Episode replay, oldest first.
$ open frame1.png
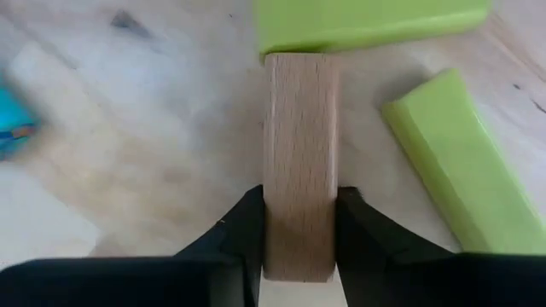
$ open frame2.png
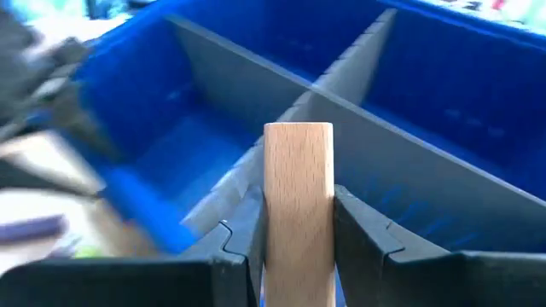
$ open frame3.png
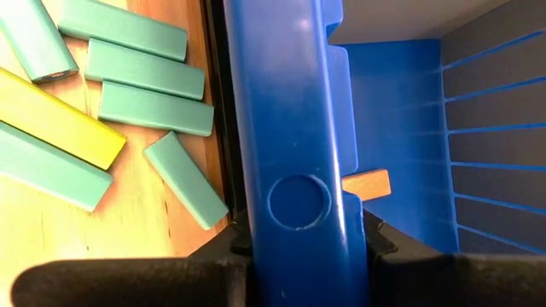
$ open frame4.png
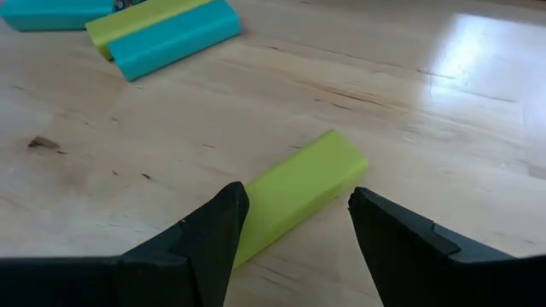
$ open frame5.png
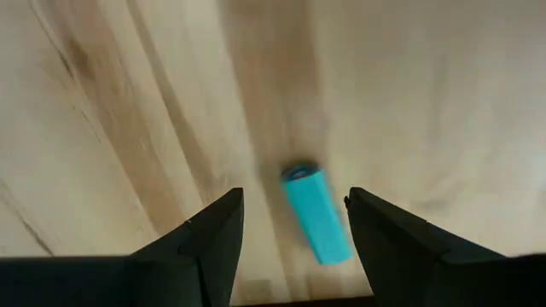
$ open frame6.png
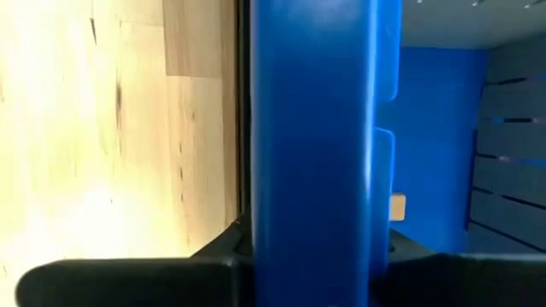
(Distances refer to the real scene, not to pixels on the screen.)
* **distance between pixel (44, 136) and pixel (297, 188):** 20.9 cm.
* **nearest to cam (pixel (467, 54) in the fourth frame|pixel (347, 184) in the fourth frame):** Pixel (347, 184) in the fourth frame.
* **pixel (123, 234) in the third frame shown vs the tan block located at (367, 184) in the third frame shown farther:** The tan block located at (367, 184) in the third frame shown.
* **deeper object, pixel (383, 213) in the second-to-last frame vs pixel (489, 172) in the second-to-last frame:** Pixel (489, 172) in the second-to-last frame.
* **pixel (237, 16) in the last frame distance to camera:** 23.0 cm.
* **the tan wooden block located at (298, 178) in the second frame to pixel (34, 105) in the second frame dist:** 22.8 cm.
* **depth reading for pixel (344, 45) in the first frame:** 9.9 cm.
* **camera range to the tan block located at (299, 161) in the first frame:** 8.9 cm.
